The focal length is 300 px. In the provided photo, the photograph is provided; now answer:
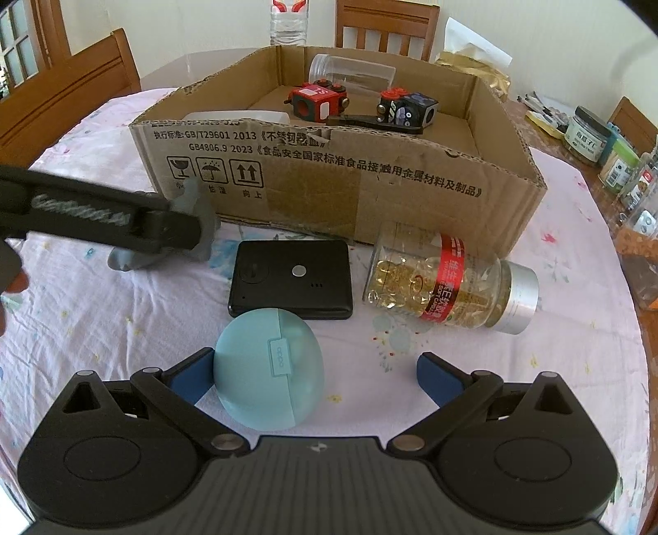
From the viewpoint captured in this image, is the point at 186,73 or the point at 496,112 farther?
the point at 186,73

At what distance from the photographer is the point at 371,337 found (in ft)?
0.525

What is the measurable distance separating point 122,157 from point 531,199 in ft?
1.169

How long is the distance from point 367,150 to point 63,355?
21.8 cm

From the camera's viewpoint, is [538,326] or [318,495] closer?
[318,495]

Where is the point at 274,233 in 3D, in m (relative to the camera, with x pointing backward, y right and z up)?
(-0.197, -0.029, 0.032)

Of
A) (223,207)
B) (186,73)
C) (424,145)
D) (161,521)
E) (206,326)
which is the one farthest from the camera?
(186,73)

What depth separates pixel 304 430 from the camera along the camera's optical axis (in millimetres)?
132

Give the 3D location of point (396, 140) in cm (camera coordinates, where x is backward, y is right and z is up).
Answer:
(-12.6, 3.5, 6.5)

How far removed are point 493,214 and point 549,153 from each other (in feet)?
1.071

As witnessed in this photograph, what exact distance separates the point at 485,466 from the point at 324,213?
0.155 m

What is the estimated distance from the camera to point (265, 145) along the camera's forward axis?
147 millimetres

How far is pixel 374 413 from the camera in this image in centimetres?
13.7

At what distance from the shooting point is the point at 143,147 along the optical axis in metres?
0.164

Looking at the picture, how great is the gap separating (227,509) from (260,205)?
0.172 m

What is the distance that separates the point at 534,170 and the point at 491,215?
3.9 cm

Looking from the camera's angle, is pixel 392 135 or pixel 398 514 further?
pixel 392 135

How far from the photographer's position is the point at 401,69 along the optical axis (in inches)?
11.05

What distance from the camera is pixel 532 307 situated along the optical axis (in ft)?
0.425

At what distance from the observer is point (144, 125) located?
0.487 ft

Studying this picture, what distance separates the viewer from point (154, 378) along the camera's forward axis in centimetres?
8.0

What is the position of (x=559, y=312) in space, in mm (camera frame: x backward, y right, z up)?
(-167, 171, -21)

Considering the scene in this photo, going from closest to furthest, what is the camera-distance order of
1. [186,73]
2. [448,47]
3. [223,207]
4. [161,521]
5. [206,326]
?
[161,521] → [206,326] → [223,207] → [448,47] → [186,73]
